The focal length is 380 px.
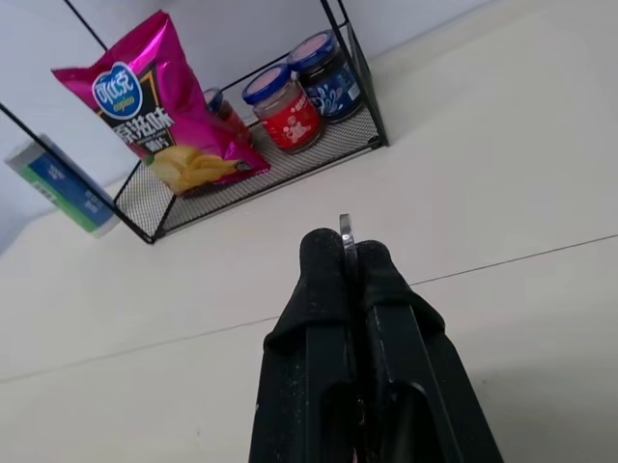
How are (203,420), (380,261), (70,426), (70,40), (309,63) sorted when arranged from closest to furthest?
(380,261) → (203,420) → (70,426) → (309,63) → (70,40)

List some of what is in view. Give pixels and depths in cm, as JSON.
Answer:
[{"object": "thin metal handle", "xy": [345, 227], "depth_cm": 10.5}]

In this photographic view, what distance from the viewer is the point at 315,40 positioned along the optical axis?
40.9 centimetres

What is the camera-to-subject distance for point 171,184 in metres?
0.447

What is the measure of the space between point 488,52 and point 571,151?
0.633ft

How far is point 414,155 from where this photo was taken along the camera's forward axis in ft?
1.096

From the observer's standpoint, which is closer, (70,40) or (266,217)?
(266,217)

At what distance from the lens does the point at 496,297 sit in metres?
0.208

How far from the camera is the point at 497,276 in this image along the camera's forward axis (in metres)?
0.217

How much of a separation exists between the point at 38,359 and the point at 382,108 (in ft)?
1.503

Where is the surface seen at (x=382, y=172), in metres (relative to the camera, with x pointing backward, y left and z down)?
(-0.339, -0.069, -0.052)

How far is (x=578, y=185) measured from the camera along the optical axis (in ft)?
0.764

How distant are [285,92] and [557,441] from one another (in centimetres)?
35.0

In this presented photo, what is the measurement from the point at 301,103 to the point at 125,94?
0.568 ft

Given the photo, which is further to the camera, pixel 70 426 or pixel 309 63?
pixel 309 63

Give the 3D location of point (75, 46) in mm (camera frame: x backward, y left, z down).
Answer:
(-545, 331, -267)

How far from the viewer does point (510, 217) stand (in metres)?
0.241

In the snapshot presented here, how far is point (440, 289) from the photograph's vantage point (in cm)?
22.8
